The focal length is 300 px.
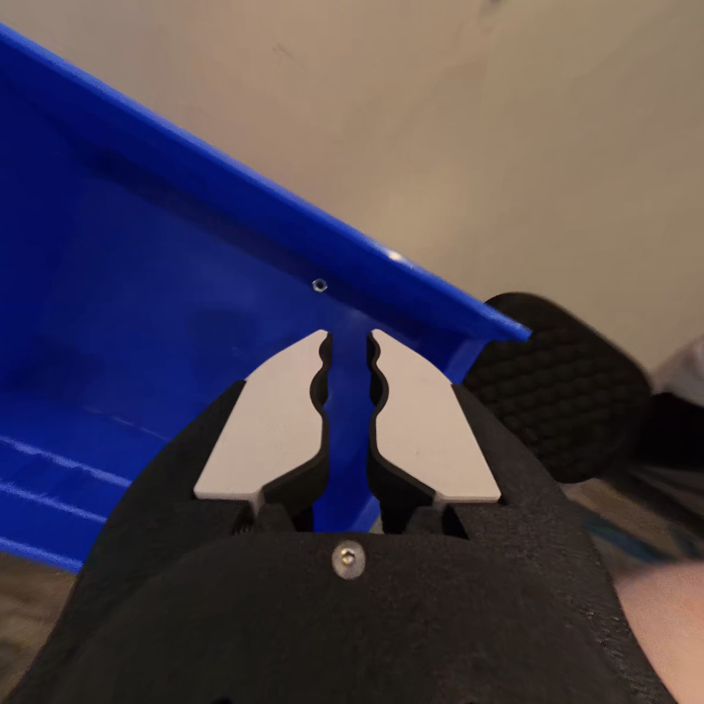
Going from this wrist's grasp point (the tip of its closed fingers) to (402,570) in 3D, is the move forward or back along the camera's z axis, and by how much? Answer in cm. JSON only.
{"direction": "back", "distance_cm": 9.6}

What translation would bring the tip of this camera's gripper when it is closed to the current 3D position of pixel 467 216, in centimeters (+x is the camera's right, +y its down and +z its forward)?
(8.8, -9.5, 7.9)

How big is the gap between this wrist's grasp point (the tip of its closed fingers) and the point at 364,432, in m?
0.138

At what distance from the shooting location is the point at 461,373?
7.78 inches

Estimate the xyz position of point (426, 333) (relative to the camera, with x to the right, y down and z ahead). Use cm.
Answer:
(6.0, -1.5, 23.8)

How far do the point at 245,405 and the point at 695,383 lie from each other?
1.313 feet

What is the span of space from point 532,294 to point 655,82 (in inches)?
6.59

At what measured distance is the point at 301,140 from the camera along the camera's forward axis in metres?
0.202

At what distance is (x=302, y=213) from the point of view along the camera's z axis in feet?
0.405

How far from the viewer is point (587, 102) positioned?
211mm

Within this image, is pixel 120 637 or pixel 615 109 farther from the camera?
pixel 615 109

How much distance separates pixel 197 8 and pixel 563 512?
304mm

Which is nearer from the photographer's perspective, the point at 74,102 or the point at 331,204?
the point at 74,102

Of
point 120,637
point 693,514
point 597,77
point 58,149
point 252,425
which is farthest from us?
point 693,514

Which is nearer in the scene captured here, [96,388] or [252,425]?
[252,425]

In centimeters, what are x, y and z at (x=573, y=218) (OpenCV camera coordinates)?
(17.2, -10.4, 23.0)

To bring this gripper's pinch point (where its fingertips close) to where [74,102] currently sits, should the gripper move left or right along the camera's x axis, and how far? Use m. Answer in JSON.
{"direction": "left", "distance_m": 0.117}

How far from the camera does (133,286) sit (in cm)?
21.4

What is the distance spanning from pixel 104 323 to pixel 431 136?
272 mm

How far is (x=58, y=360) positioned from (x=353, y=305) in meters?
0.225

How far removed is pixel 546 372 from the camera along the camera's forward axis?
237 millimetres

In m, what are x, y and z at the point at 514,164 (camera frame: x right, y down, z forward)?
(0.120, -0.138, 0.217)

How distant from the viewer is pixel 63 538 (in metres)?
0.157

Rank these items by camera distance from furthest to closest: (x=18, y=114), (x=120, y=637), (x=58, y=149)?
(x=58, y=149), (x=18, y=114), (x=120, y=637)

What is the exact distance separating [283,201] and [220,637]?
0.130 m

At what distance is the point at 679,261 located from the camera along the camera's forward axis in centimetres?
24.5

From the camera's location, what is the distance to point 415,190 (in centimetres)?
21.6
